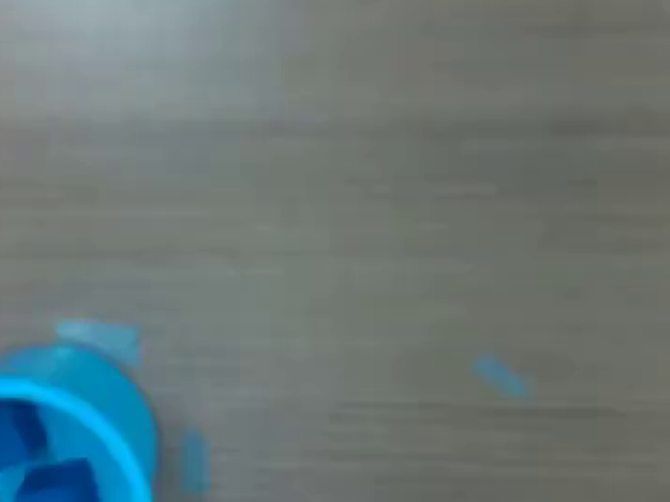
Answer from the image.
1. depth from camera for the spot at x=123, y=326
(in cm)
approximately 44.6 cm
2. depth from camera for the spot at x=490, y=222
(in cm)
approximately 44.0 cm
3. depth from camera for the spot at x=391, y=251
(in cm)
approximately 44.2 cm
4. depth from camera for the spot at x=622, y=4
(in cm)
approximately 42.3 cm
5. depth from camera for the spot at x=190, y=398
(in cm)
approximately 45.3 cm
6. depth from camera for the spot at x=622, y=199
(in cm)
approximately 43.9 cm
